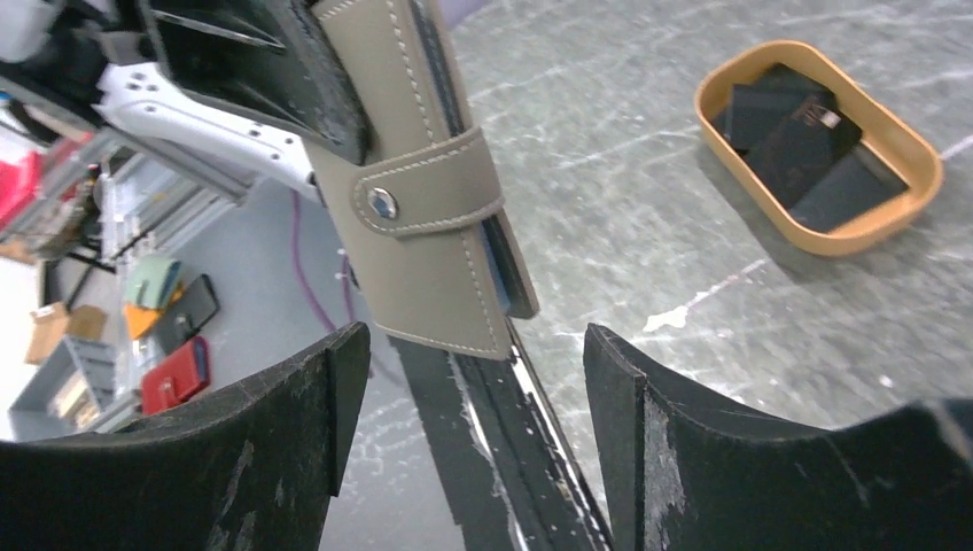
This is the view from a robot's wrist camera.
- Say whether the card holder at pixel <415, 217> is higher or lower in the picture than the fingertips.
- higher
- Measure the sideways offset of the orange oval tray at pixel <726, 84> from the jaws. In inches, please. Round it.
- right: 8 inches
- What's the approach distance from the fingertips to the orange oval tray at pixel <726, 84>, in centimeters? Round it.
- 33 centimeters
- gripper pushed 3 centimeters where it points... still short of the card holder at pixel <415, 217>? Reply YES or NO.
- NO
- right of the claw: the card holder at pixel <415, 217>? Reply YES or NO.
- NO
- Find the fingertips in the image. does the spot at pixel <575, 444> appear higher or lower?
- lower
